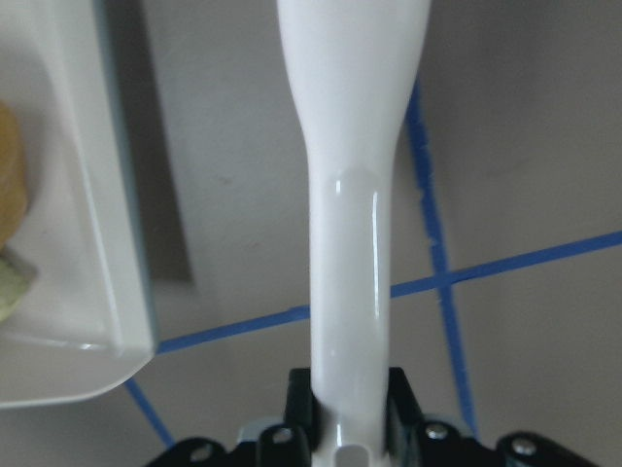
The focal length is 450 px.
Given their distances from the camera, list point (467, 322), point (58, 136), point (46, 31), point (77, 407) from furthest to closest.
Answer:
point (77, 407) > point (467, 322) > point (58, 136) > point (46, 31)

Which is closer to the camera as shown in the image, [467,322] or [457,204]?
[457,204]

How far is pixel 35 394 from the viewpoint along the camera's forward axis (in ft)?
0.94

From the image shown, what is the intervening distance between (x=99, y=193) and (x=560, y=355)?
0.32 metres

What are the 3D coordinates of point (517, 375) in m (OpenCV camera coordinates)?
(0.143, 0.103, 0.320)

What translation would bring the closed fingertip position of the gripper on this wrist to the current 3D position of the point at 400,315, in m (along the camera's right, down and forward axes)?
(0.046, -0.003, 0.142)

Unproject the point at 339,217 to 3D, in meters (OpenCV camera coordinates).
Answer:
(0.006, -0.004, 0.126)

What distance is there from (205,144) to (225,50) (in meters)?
0.05

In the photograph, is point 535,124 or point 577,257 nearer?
point 535,124

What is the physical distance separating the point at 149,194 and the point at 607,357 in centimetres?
32.2

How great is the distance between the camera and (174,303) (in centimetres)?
30.0

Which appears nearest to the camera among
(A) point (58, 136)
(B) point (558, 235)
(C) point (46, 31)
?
(C) point (46, 31)

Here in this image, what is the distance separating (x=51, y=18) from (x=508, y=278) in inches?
11.55

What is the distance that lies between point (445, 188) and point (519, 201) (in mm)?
45

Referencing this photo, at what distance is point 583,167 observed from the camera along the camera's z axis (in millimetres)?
250

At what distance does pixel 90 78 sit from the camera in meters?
0.23

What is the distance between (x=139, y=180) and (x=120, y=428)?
22.1cm

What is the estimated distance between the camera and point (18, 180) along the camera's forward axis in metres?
0.25

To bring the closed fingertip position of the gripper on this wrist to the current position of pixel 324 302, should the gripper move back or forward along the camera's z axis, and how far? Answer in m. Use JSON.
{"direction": "back", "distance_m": 0.029}

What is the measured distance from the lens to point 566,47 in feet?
0.72

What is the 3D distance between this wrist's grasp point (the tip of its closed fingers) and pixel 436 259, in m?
0.14

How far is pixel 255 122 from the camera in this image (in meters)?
0.24

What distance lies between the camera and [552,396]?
0.33 meters

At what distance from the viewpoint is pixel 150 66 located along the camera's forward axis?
227 mm

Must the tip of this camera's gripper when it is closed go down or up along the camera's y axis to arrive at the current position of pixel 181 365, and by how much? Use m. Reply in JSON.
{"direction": "down", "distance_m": 0.038}

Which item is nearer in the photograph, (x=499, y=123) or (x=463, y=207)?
(x=499, y=123)

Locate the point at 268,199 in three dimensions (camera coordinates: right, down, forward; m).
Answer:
(-0.028, -0.018, 0.262)
